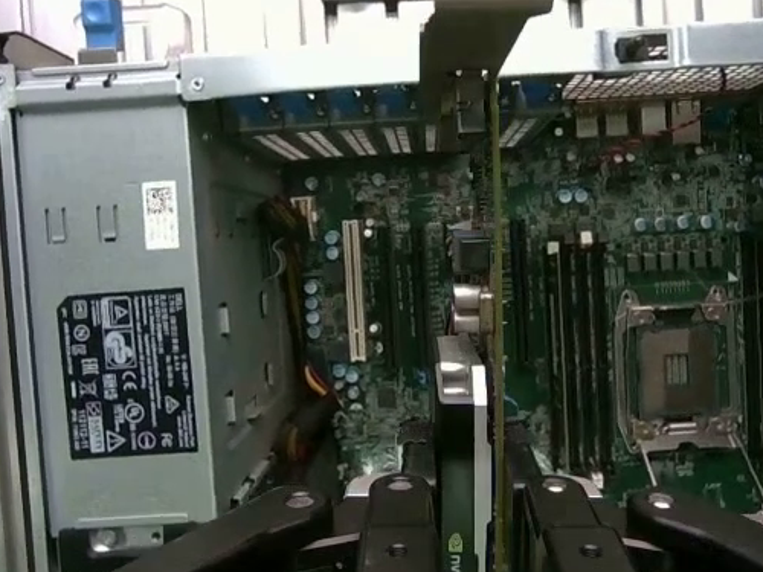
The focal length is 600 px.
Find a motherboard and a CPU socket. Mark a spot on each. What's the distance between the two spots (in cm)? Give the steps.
Motherboard: pixel (661, 343), depth ≈ 37.4 cm
CPU socket: pixel (678, 380), depth ≈ 37.5 cm
Offset across the image ≈ 2.5 cm
Depth offset = 37.5 − 37.4 = 0.1 cm
Distance = √(offset across the image² + depth offset²) = √(2.5² + 0.1²) = 2.5 cm
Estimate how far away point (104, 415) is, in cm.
23.1
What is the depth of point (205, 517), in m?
0.233
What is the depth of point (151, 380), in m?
0.230
